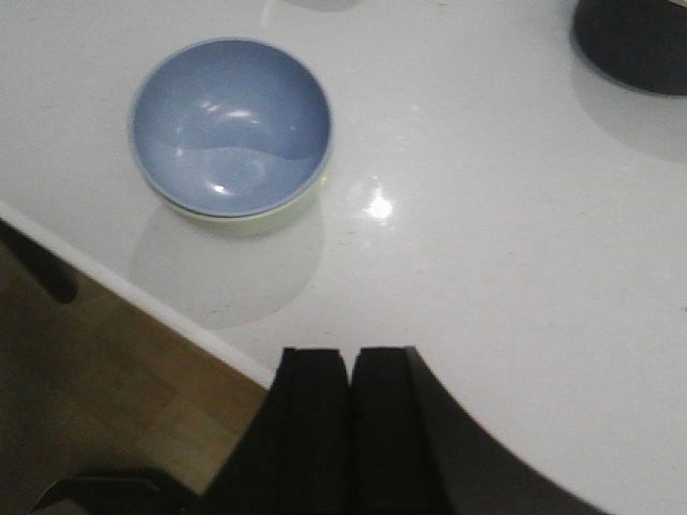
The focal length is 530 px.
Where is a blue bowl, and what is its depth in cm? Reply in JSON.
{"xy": [232, 118], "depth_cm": 42.1}
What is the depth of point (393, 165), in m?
0.433
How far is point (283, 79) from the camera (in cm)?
39.8
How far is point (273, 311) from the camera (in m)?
0.370
